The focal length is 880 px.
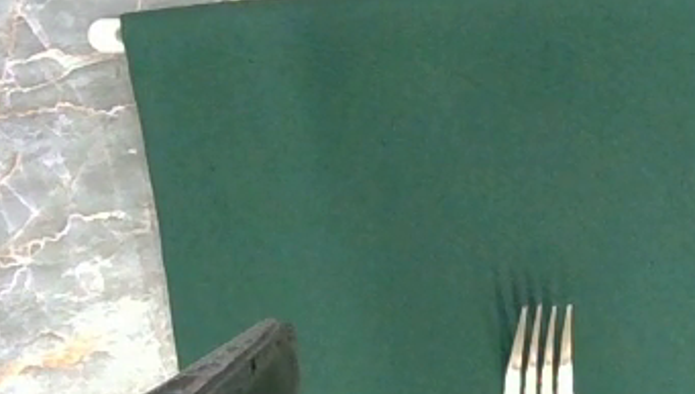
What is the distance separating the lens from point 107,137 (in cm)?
33.7

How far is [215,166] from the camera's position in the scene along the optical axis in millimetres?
320

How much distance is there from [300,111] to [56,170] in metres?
0.09

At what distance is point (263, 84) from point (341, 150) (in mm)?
34

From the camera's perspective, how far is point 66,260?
1.100 ft

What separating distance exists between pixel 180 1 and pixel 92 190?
0.245 ft

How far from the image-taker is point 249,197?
321 millimetres

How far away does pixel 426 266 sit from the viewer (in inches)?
12.78

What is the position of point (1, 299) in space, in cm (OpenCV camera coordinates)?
(-11.8, 3.6, 33.5)

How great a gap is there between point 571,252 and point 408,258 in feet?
0.20

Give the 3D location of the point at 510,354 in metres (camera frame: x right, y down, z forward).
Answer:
(0.061, 0.059, 0.325)

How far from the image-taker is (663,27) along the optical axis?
1.061 ft

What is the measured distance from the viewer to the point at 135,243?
335 millimetres

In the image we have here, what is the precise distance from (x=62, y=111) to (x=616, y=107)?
200 mm

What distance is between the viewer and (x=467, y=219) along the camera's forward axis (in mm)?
325

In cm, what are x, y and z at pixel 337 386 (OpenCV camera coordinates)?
(-0.2, 6.9, 32.3)

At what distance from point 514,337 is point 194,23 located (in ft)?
0.51

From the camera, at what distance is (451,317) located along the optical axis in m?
0.33
